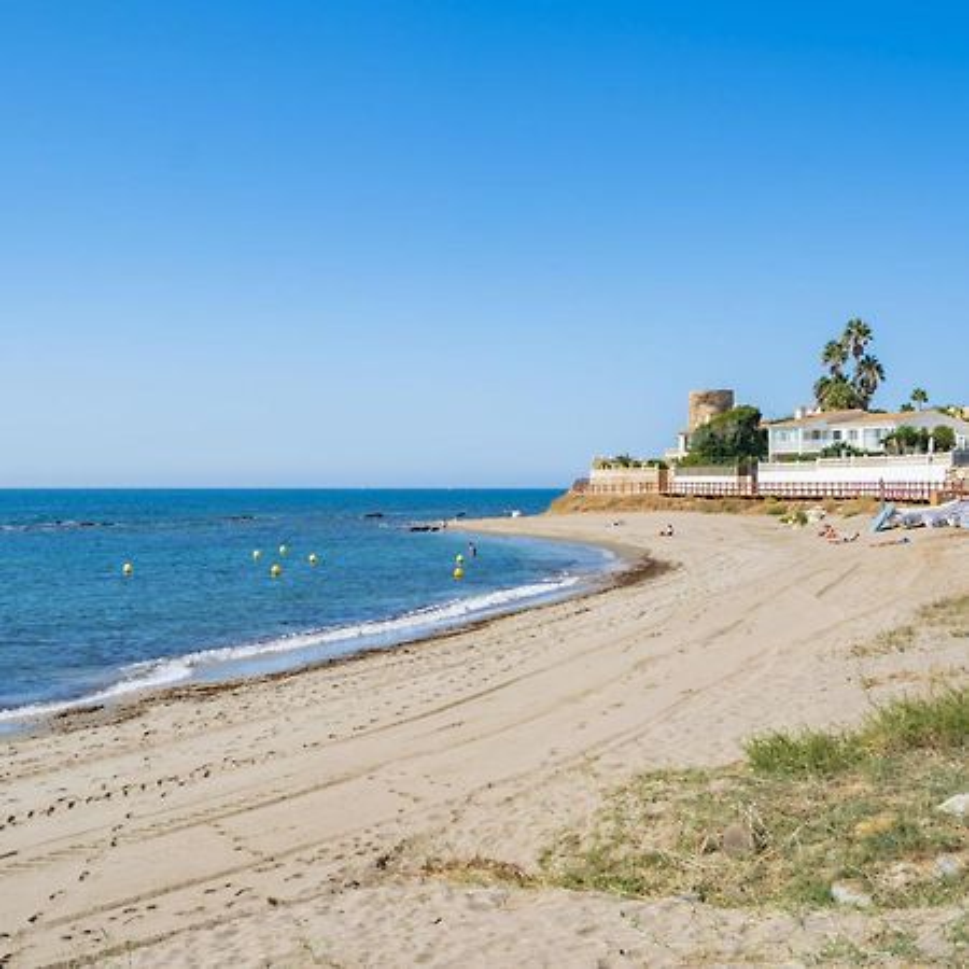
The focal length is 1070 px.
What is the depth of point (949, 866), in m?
7.406
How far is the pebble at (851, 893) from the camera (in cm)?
725.8
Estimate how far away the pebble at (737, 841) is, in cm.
849.2
